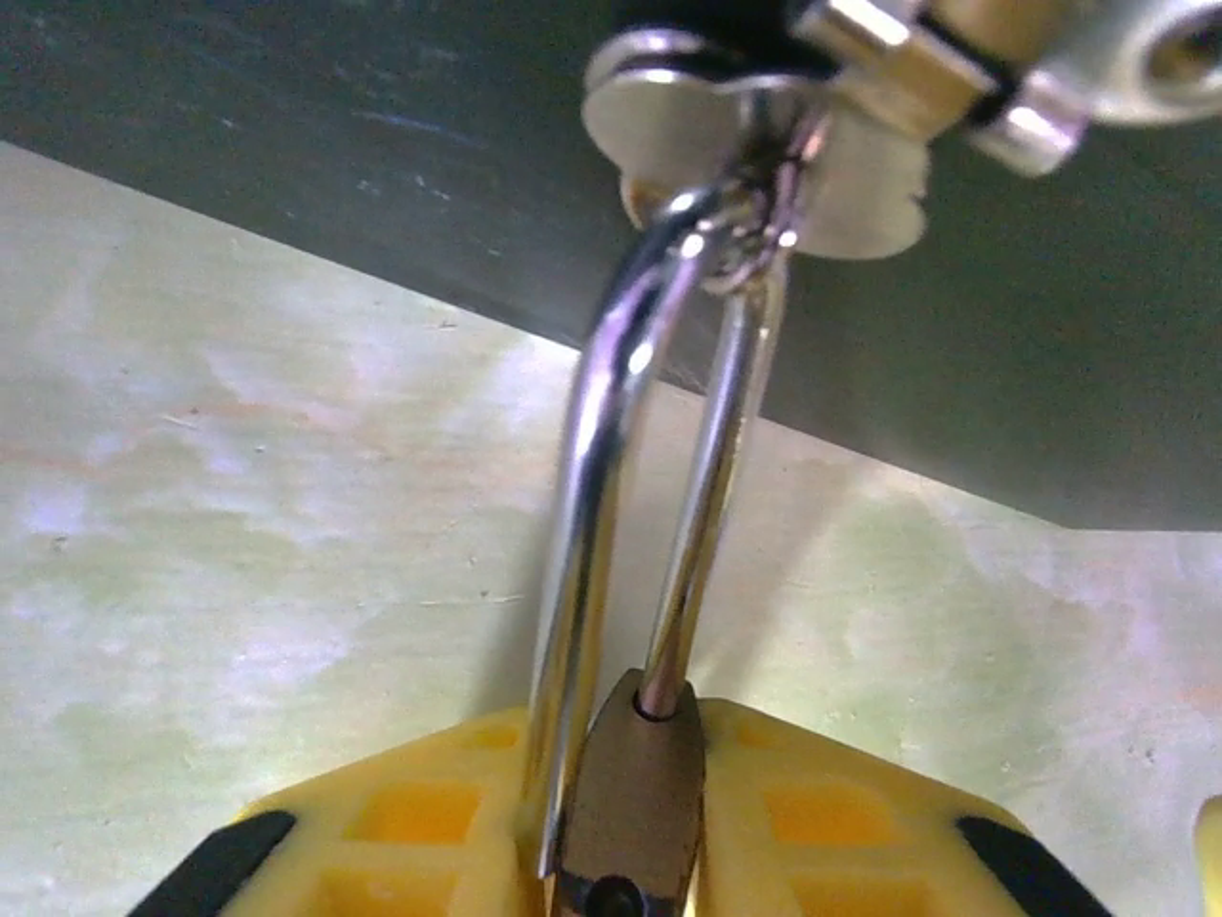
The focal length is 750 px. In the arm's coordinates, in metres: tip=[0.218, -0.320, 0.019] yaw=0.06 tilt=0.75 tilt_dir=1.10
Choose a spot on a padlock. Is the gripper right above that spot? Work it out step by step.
Padlock: pixel (640, 803)
Going straight down, the gripper lands at: (619, 692)
Gap right in the picture ≈ -0.009 m (measured parallel to the ground, though from here the point appears right of the landing spot)
Gap up in the picture ≈ -0.004 m
Picture right, in the arm's axes = (cos(yaw), sin(yaw)) = (cos(0.06), sin(0.06)) = (0.998, 0.060)
Picture up, in the arm's axes = (-sin(yaw), cos(yaw)) = (-0.060, 0.998)
Move = gap right × picture right + gap up × picture up = -0.009 × (0.998, 0.060) + (-0.004) × (-0.060, 0.998) = (-0.009, -0.005) m
New position = tip + move = (0.218, -0.320) + (-0.009, -0.005) = (0.209, -0.325) m
Length of the move = √((-0.009)² + (-0.005)²) = 0.010 m
Lined up (within 0.02 m)? 0.010 < 0.02, so yes
